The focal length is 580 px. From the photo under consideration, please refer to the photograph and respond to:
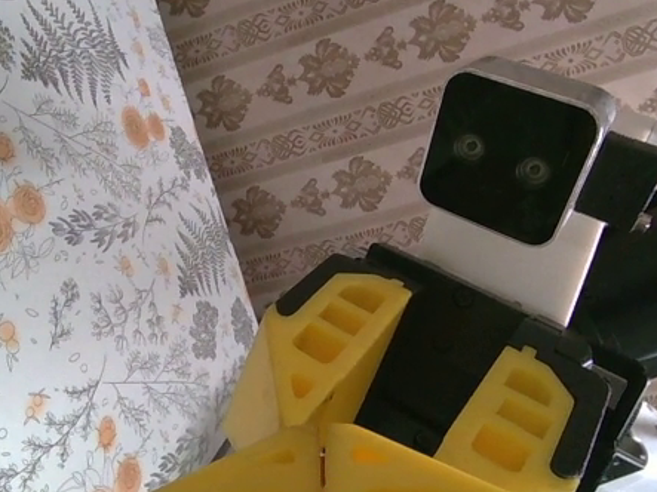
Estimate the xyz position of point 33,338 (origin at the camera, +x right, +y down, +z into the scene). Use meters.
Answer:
(-0.182, 0.057, 0.349)

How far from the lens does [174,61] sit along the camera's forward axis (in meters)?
0.643

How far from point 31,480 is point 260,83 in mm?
505

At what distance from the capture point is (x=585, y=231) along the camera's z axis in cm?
15.9

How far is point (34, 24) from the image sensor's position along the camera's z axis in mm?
422

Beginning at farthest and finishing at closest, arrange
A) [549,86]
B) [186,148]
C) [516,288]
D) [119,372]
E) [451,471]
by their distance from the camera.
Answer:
1. [186,148]
2. [119,372]
3. [516,288]
4. [549,86]
5. [451,471]

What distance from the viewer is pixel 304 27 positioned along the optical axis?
0.670 metres

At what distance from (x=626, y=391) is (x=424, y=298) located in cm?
6.2

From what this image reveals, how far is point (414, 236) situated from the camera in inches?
27.83

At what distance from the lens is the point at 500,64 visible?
15.9 centimetres

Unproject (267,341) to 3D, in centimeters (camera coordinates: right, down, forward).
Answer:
(-1.4, 2.1, 13.0)

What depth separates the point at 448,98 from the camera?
0.158 meters

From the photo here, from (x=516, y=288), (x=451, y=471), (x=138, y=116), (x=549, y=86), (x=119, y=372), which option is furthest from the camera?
(x=138, y=116)

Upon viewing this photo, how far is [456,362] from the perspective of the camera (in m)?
0.169

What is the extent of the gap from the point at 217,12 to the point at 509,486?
2.232ft

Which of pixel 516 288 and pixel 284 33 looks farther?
pixel 284 33

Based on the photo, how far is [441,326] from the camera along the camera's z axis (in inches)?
6.73

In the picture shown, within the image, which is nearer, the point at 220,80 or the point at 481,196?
the point at 481,196

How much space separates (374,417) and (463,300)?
4.5 cm

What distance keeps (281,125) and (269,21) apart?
0.121 meters

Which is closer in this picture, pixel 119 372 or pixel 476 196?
pixel 476 196

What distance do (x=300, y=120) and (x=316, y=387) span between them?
0.605 m

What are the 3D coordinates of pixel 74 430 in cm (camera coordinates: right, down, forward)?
(-16.3, 11.8, 36.5)
